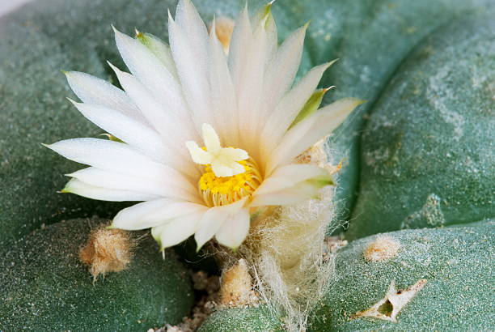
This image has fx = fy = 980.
Input: What is the depth value of the dried plant debris at 391,303 (cm)? Number only.
Output: 6.4
Input: Find the distance between the yellow stamen at 229,185 and the camera. In cm, please. Number only.
Output: 7.0
Input: What's the distance from my viewpoint to point 388,105 (cm)? Number only.
Output: 8.4
Input: I'm checking: the white woolly tuft at 293,259 further than 10 cm from the camera?
Output: no
Input: the depth at the white petal at 117,159 (cm)? Number only.
Output: 6.7
Input: i need the depth for point 442,207
In cm, please. Number only.
Output: 7.6
Input: Give me the range from the camera to point 321,154. In cm, please. Number only.
Output: 7.1
Input: Using depth, how far is the white woolly tuft at 293,259 from the yellow stamen at 229,185 (cm)? Number only.
Output: 0.7
